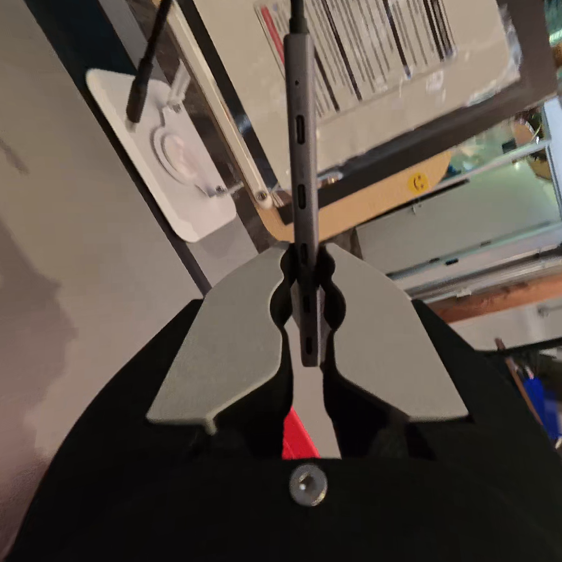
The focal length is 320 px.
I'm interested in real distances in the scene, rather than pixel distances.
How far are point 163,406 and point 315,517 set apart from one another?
3.7cm

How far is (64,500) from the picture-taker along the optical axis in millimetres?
58

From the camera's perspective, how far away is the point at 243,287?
0.336ft

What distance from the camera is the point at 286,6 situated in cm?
30.1

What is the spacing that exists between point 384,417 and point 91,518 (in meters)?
0.052

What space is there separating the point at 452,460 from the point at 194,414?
5.0cm

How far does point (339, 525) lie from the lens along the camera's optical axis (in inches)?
1.86

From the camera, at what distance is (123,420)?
6.9 centimetres

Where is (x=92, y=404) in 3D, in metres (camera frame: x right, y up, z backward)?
(-0.038, -0.025, -0.072)

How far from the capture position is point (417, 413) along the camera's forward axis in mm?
63

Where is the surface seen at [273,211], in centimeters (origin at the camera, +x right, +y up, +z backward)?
(-0.5, 8.1, -36.1)

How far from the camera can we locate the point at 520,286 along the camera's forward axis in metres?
2.456

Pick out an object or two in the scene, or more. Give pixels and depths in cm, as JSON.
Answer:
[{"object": "slim grey USB hub", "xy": [302, 147], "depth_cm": 10.3}]

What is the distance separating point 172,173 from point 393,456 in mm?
448

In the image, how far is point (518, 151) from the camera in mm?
3063
